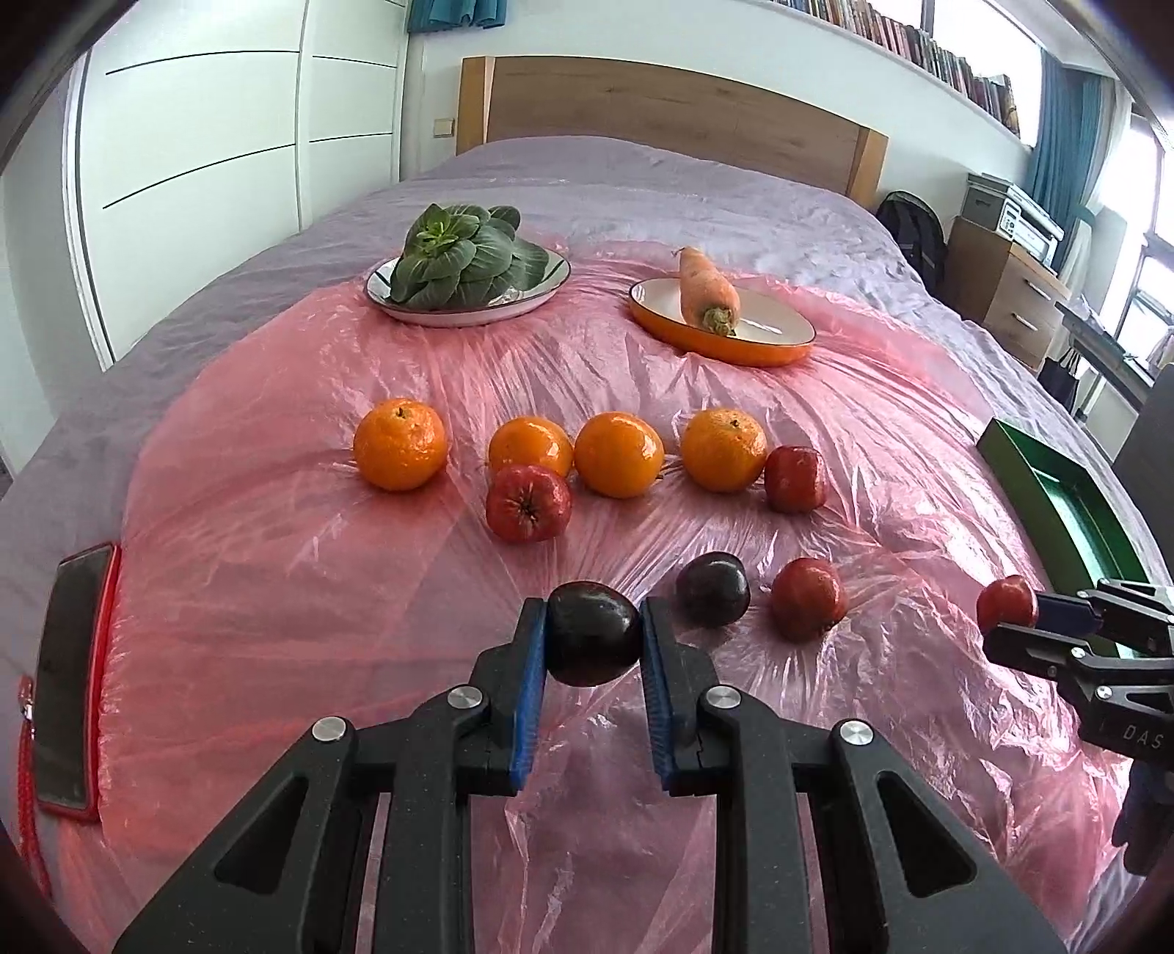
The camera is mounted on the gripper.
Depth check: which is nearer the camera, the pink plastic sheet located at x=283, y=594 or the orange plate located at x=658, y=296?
I'd say the pink plastic sheet.
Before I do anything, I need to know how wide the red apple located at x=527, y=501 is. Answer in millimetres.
33 millimetres wide.
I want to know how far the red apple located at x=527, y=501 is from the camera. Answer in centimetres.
The camera is 16.8 centimetres from the red apple located at x=527, y=501.
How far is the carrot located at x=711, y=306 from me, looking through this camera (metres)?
Looks like 0.319 metres.
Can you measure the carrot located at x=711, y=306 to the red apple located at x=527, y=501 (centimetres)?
Estimated: 24.3 centimetres.
